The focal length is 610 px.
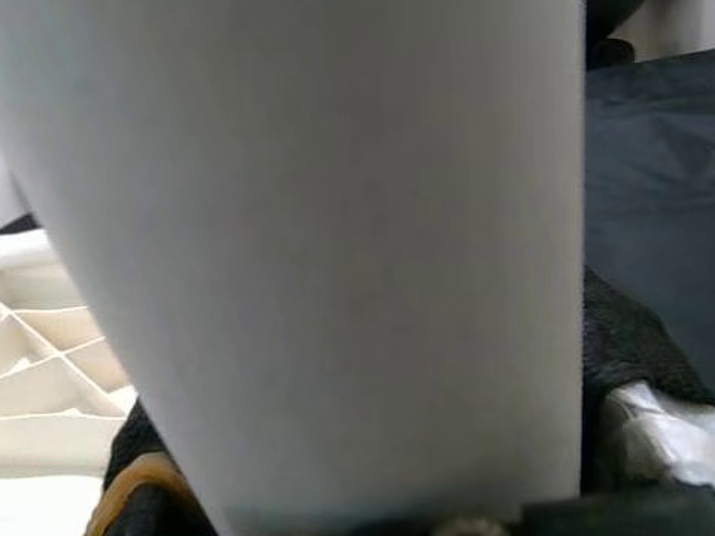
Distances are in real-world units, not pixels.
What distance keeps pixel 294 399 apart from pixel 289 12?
0.036m

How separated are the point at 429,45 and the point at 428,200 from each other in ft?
0.042

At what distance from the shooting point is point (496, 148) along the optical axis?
52mm

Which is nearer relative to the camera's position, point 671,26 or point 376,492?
point 376,492

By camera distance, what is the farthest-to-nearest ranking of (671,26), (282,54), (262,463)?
(671,26) → (262,463) → (282,54)

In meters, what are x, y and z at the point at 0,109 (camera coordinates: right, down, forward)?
(-0.030, -0.013, 0.048)

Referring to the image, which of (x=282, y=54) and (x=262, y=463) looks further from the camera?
(x=262, y=463)

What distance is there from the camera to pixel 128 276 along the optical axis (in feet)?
0.178

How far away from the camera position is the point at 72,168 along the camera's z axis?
0.160ft

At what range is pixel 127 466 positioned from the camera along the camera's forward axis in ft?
0.232

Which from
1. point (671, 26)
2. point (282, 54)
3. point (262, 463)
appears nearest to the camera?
point (282, 54)

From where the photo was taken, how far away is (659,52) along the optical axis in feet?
2.499

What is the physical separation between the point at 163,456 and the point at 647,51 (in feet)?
2.903

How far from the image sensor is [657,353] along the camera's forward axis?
2.73 inches

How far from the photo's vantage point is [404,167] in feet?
0.164

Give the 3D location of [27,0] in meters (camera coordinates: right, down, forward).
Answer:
(-0.024, -0.019, 0.041)

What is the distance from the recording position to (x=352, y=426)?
0.063m

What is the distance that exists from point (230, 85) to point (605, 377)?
5.2 centimetres

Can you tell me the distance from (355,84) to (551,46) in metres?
0.018

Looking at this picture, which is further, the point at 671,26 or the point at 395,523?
the point at 671,26

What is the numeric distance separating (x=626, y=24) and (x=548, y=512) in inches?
37.10

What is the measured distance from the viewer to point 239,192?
4.8 cm

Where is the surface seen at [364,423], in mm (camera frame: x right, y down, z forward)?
(1, 16, 63)
